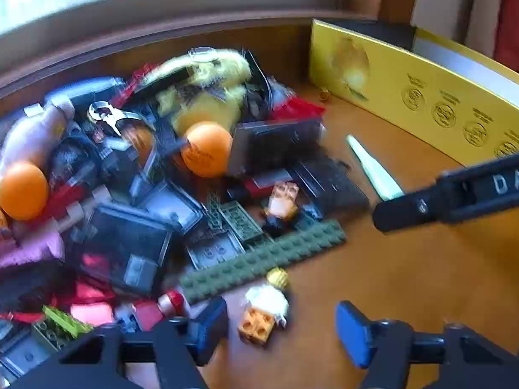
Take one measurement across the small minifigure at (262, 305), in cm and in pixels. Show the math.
Real span ≈ 2.3 cm
Edge pixels: (245, 301), (287, 311)
Apparent span = √((287 − 245)² + (311 − 301)²) = 43 px
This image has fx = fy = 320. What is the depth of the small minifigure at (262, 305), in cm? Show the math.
Depth = focal length × real span ÷ apparent span = 320 × 2.3 ÷ 43 = 17.1 cm
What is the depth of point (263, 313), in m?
0.162
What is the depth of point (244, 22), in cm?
32.4
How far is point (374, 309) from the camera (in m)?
0.179
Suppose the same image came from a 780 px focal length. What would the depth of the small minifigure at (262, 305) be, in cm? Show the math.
Depth = focal length × real span ÷ apparent span = 780 × 2.3 ÷ 43 = 41.7 cm
